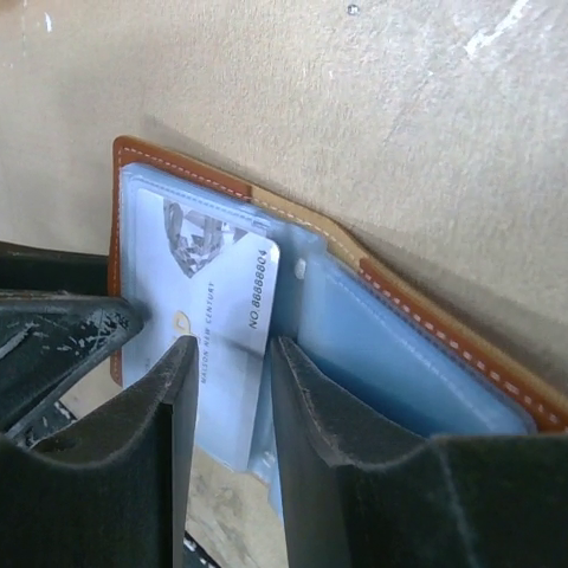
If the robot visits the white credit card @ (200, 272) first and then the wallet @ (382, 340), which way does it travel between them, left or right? right
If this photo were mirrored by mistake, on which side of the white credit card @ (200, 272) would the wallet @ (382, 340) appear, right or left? left
